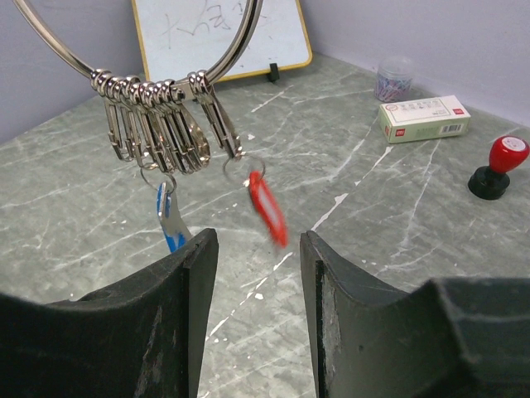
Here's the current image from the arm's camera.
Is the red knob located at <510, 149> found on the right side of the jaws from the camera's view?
yes
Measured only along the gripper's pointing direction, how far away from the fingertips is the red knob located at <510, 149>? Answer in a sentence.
In the gripper's forward direction, the gap from the tips to the red knob located at <510, 149> measures 183mm.
